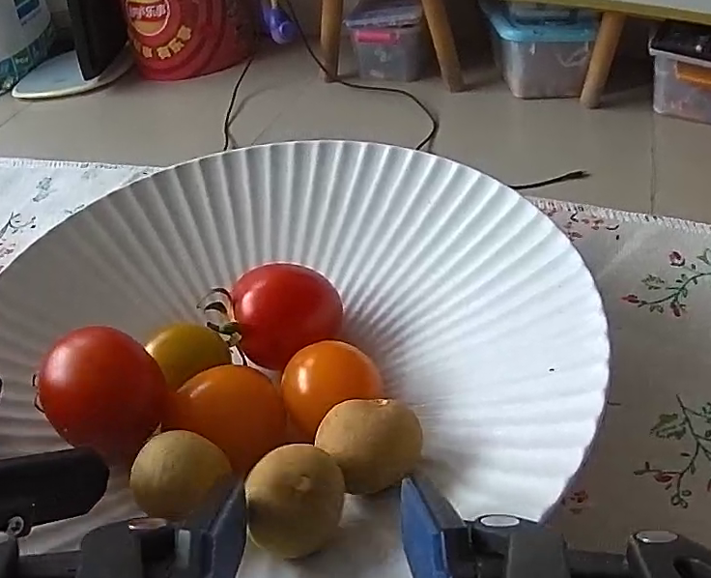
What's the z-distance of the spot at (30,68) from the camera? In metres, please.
Approx. 1.416 metres.
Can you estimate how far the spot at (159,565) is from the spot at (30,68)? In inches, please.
Approx. 62.1 inches.
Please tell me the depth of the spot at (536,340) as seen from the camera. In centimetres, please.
Approx. 20.5 centimetres.
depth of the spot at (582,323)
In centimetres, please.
Approx. 19.8 centimetres.
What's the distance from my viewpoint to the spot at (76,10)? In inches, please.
Approx. 45.9 inches.
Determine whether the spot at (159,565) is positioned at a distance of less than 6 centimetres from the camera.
No.
